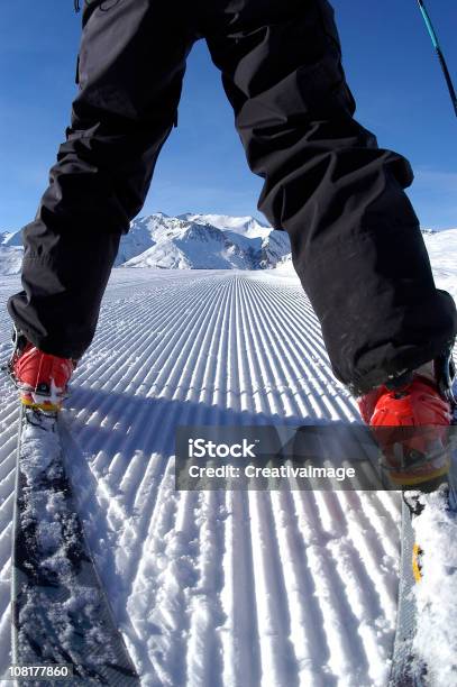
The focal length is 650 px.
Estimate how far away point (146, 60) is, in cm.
96.5
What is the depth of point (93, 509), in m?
0.889
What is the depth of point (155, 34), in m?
0.957
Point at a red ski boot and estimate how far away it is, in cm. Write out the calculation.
Position in the image: (39, 375)
Endpoints: (14, 335), (60, 408)
Apparent size = √((60 − 14)² + (408 − 335)²) = 86 px
True size ≈ 14.7 cm
Distance from the camera = focal length × true size / apparent size = 650 × 14.7 / 86 = 111.1 cm
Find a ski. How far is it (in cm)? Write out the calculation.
Position in the image: (58, 569)
Endpoints: (23, 405), (81, 684)
Apparent size = √((81 − 23)² + (684 − 405)²) = 285 px
True size ≈ 33.6 cm
Distance from the camera = focal length × true size / apparent size = 650 × 33.6 / 285 = 76.6 cm
